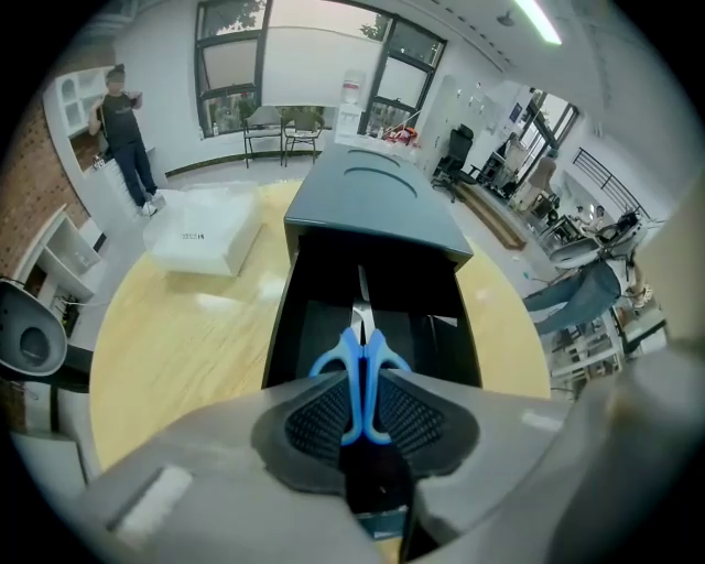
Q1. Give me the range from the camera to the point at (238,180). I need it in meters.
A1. 1.480 meters

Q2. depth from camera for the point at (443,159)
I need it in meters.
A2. 2.170 meters

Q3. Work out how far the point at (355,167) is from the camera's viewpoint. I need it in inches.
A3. 6.6 inches

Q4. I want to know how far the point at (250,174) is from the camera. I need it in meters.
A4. 1.581 meters

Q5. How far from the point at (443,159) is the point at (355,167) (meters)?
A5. 3.149 meters

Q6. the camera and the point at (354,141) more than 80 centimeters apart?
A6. yes

